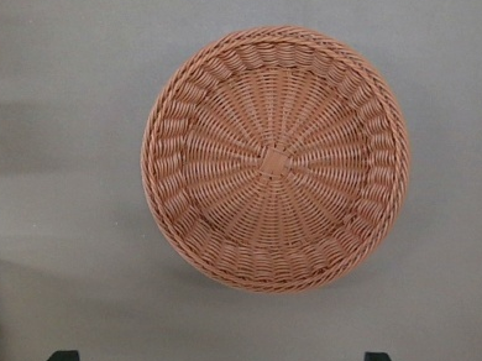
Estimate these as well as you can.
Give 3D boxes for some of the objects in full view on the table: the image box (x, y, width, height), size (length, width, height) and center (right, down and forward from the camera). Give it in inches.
1. round wicker basket: [142, 26, 267, 267]; [11.1, 11.1, 2.3]; [1.5, -0.7, 21.7] in

